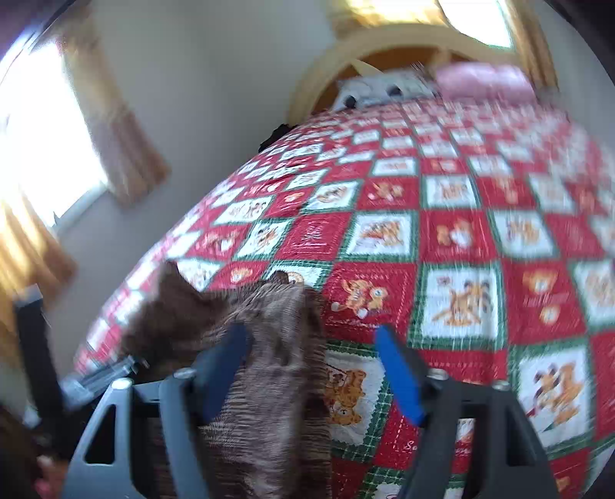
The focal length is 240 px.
<question>what depth is the knit @ column 269, row 365 at
A: 5.1cm
B: 16.5cm
C: 9.1cm</question>
<answer>B: 16.5cm</answer>
<question>what depth is pixel column 441, row 164 at
A: 147.8cm
B: 71.6cm
C: 304.9cm
D: 34.7cm</question>
<answer>D: 34.7cm</answer>
<question>what depth is pixel column 278, row 258 at
A: 8.2cm
B: 31.7cm
C: 16.1cm
D: 62.6cm</question>
<answer>B: 31.7cm</answer>
<question>what depth is pixel column 444, row 357 at
A: 29.5cm
B: 14.9cm</question>
<answer>B: 14.9cm</answer>
